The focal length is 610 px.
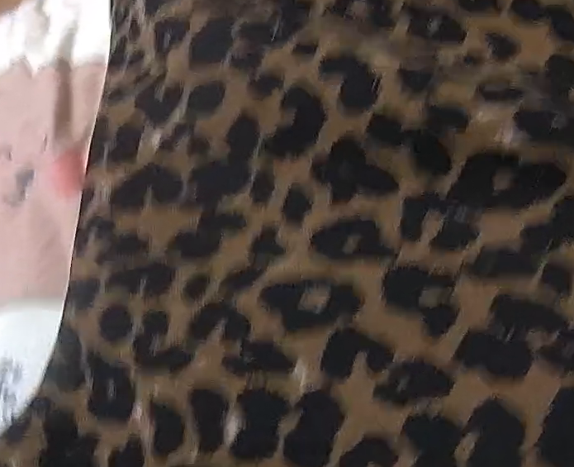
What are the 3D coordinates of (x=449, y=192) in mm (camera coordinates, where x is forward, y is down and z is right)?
(181, -14, 49)

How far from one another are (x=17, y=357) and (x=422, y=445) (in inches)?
6.56

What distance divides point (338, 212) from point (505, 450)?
0.295 feet

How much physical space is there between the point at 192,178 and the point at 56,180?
103 mm

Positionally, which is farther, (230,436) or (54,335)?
(54,335)

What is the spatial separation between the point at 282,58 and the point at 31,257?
14.3 centimetres

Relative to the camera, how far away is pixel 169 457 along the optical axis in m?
0.166

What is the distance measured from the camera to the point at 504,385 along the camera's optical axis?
14.2 centimetres

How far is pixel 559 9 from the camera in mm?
196

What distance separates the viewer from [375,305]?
0.170 m

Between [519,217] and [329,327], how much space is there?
64mm

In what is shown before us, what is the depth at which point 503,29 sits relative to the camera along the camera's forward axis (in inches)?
7.92

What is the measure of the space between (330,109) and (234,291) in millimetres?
68

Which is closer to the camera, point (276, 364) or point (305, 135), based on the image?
point (276, 364)

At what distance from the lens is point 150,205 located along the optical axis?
0.224 m

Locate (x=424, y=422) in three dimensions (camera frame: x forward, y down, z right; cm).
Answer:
(14.5, 4.5, 3.5)

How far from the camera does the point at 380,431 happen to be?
0.484ft

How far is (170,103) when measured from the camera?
24.0 centimetres

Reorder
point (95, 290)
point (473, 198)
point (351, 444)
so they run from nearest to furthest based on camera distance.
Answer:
point (351, 444) → point (473, 198) → point (95, 290)

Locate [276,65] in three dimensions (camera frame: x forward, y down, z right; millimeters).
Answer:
(215, -60, -2)

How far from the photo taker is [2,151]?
327 millimetres

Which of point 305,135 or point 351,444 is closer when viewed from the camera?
point 351,444

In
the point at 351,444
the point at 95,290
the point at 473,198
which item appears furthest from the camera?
the point at 95,290
